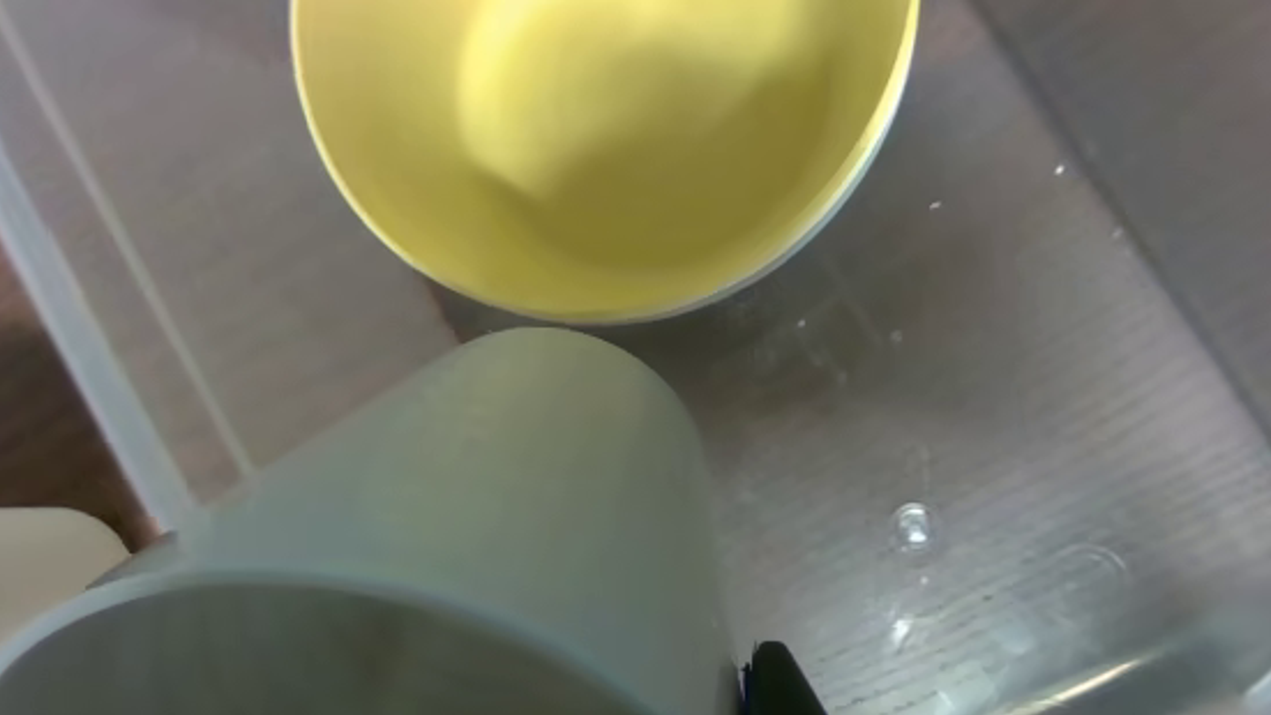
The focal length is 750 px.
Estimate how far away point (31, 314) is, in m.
0.236
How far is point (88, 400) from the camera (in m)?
0.234
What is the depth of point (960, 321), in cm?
18.5
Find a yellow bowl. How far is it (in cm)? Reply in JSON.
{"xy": [591, 151], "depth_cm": 18.5}
